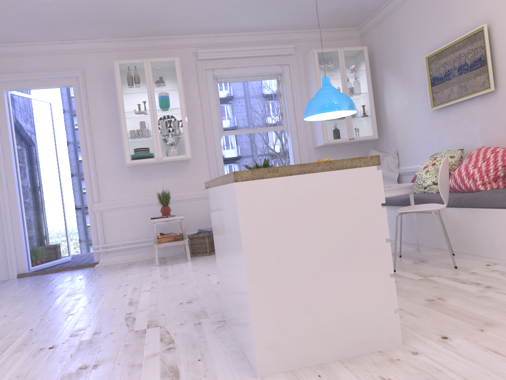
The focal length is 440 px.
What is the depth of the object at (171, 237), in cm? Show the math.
Endpoints: (157, 238), (183, 235)
Physical span ≈ 31.3 cm
Span in pixels = √((183 - 157)² + (238 - 235)²) = 26 px
Distance from the camera = focal length × physical span / span in pixels = 440 × 31.3 / 26 = 529.7 cm
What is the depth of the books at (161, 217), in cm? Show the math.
Endpoints: (150, 218), (175, 215)
Physical span ≈ 31.2 cm
Span in pixels = √((175 - 150)² + (218 - 215)²) = 25 px
Distance from the camera = focal length × physical span / span in pixels = 440 × 31.2 / 25 = 549.1 cm
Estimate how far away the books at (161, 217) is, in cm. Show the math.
Endpoints: (150, 218), (175, 215)
Physical span ≈ 31.2 cm
Span in pixels = √((175 - 150)² + (218 - 215)²) = 25 px
Distance from the camera = focal length × physical span / span in pixels = 440 × 31.2 / 25 = 549.1 cm
